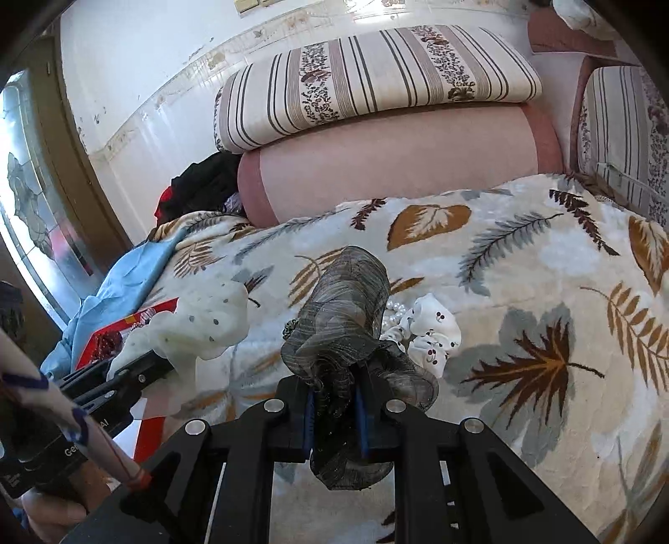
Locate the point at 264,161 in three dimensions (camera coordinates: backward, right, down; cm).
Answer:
(-52.5, -15.1, -29.4)

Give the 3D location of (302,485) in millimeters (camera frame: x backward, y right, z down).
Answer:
(-147, -21, 143)

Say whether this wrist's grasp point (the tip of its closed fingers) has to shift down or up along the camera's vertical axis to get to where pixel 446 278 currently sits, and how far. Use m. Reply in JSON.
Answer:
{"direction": "up", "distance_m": 0.048}

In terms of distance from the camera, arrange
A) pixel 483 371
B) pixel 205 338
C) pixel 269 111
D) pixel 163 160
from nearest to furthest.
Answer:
pixel 205 338 < pixel 483 371 < pixel 269 111 < pixel 163 160

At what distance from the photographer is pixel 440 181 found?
0.453 m

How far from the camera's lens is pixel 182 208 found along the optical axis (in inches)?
27.38

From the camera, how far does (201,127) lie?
708mm

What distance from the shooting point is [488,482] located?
0.137 feet

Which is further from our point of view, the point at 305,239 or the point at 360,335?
the point at 305,239

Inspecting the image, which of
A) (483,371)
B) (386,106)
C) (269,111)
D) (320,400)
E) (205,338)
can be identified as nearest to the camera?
(320,400)

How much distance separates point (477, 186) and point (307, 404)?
1.755 ft

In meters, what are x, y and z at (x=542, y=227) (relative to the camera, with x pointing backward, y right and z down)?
(-0.266, 0.304, -0.088)

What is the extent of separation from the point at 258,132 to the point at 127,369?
50.5cm

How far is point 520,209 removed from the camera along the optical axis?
0.316m

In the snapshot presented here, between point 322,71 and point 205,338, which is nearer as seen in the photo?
point 205,338

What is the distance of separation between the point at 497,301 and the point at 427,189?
333mm

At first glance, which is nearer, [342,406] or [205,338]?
[342,406]

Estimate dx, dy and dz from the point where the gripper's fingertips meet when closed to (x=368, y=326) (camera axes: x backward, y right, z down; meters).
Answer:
(0.029, 0.014, -0.022)

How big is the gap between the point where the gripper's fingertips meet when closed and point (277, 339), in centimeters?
15.5

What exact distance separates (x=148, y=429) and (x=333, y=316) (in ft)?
0.807

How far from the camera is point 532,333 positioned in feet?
0.584

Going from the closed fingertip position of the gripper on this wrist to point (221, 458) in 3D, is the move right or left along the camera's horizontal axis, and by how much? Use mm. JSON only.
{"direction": "left", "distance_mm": 34}

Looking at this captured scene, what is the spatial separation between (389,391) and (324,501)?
0.402ft

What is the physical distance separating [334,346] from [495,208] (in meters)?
0.394

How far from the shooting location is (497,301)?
217 mm

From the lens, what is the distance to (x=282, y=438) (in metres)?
0.067

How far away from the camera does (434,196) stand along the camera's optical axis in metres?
0.441
